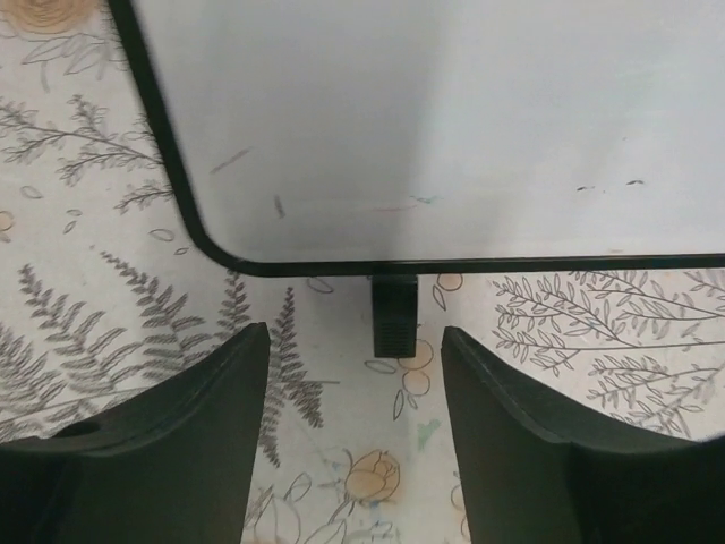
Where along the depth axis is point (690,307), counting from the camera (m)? 0.172
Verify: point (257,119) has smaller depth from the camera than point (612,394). yes
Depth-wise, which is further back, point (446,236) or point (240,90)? point (446,236)
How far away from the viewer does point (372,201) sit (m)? 0.125
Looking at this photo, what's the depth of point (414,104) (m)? 0.104
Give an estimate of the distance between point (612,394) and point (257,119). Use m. 0.147
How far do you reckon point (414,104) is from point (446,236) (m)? 0.041
